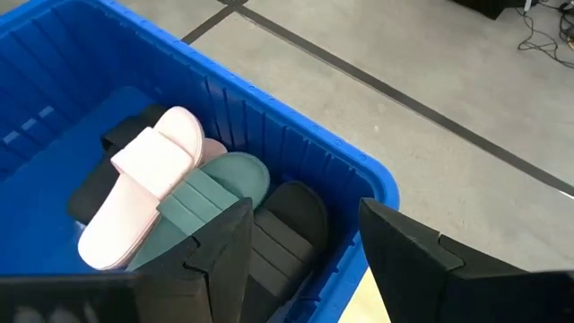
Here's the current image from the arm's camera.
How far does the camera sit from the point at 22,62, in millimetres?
429 mm
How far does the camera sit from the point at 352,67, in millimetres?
1806 mm
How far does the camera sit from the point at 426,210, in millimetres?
1413 mm
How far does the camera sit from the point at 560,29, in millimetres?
2069 mm
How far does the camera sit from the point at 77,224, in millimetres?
470 mm
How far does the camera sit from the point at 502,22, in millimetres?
2074 mm
